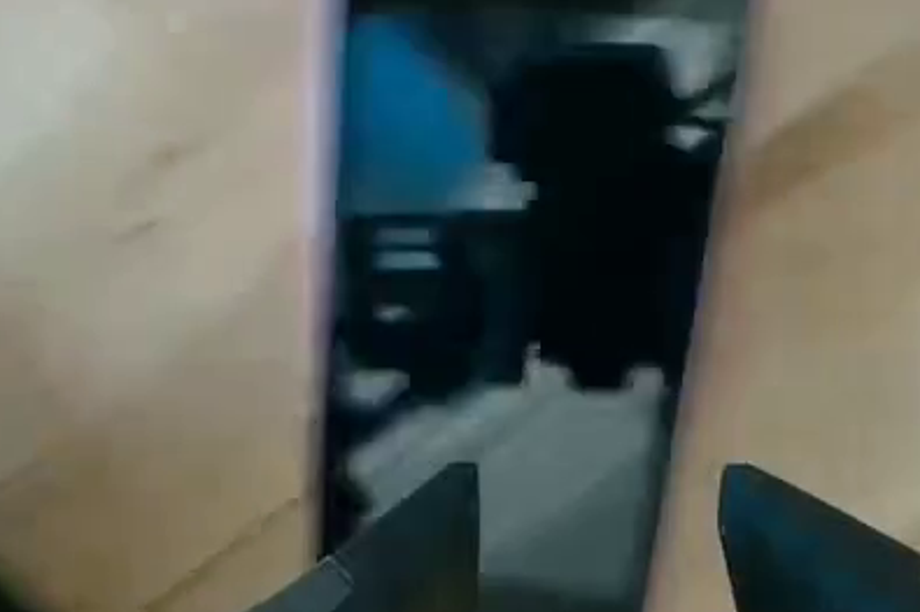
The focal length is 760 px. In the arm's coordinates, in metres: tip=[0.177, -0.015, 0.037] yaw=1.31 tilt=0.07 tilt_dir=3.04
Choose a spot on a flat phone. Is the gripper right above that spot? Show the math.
Flat phone: pixel (522, 289)
Going straight down, the gripper lands at: (578, 388)
Offset right in the image ≈ -0.011 m
Offset up in the image ≈ 0.022 m
Image right, in the arm's axes = (cos(yaw), sin(yaw)) = (cos(1.31), sin(1.31)) = (0.258, 0.966)
Image up, in the arm's axes = (-sin(yaw), cos(yaw)) = (-0.966, 0.258)
Move = offset right × image right + offset up × image up = -0.011 × (0.258, 0.966) + 0.022 × (-0.966, 0.258) = (-0.024, -0.005) m
Target = tip + move = (0.177, -0.015) + (-0.024, -0.005) = (0.153, -0.020) m
Distance to move = √((-0.024)² + (-0.005)²) = 0.025 m
Lined up (within 0.02 m)? 0.025 ≥ 0.02, so no
